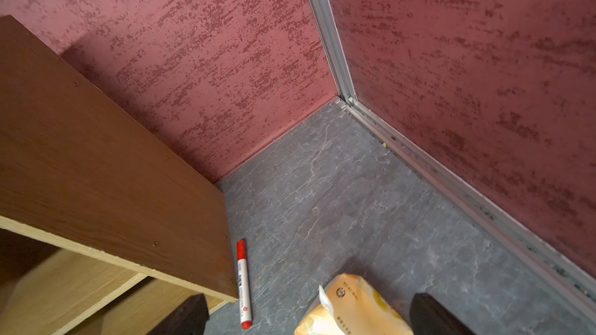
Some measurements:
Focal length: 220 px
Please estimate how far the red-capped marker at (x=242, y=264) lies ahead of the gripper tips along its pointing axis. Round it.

roughly 23 centimetres

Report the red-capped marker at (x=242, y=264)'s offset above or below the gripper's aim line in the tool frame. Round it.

down 21 centimetres

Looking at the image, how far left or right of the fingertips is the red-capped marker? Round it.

left 12 centimetres

